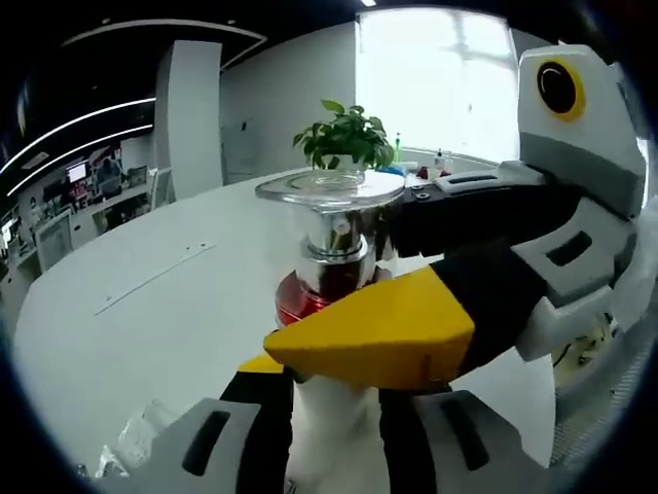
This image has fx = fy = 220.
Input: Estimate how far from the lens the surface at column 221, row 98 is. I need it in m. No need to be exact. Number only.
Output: 2.8
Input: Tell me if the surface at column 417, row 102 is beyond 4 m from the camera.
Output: no
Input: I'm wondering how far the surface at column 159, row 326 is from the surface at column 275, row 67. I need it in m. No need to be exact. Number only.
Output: 3.4
